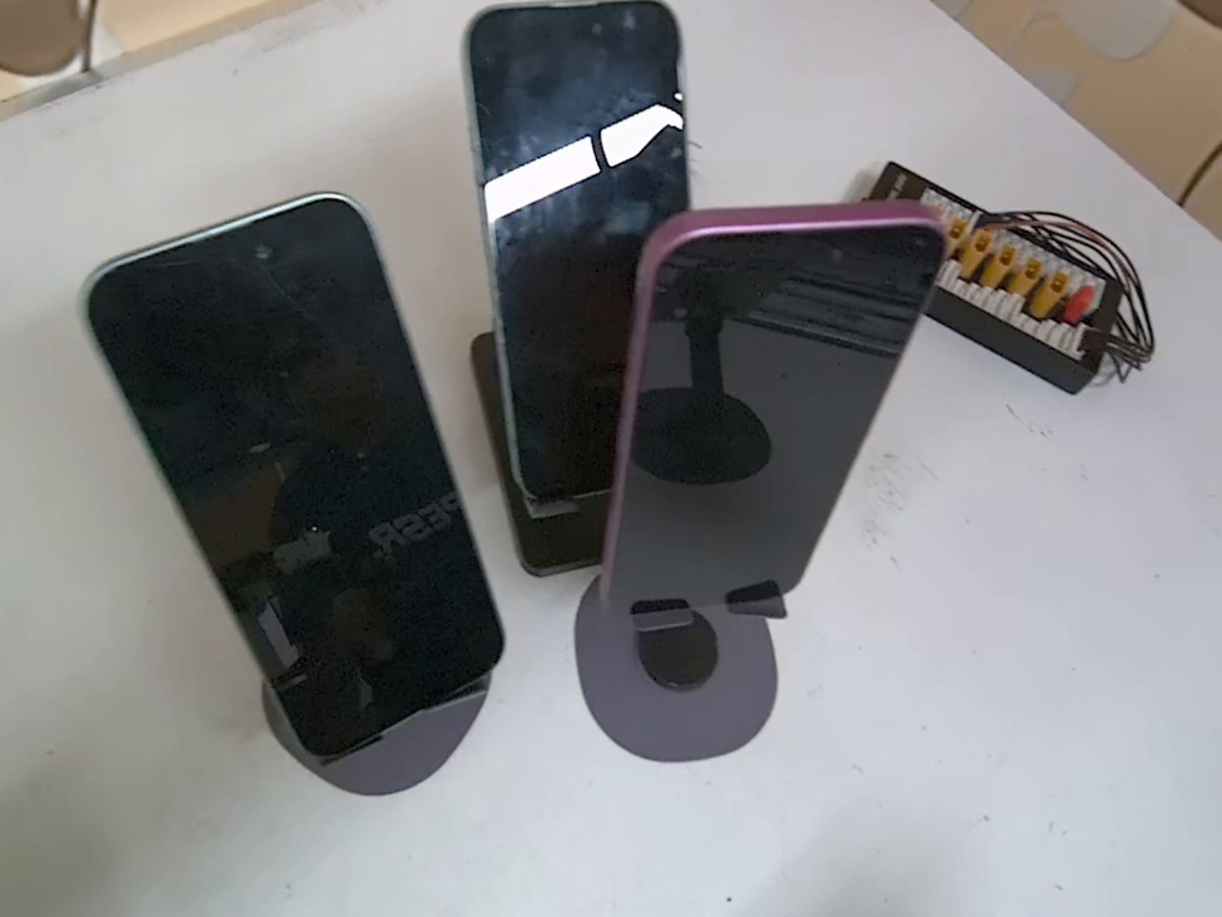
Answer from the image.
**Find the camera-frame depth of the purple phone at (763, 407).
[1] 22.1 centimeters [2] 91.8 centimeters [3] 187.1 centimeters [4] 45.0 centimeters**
1

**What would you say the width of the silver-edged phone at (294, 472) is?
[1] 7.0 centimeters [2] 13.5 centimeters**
1

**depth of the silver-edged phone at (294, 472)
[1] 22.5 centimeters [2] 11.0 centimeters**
1

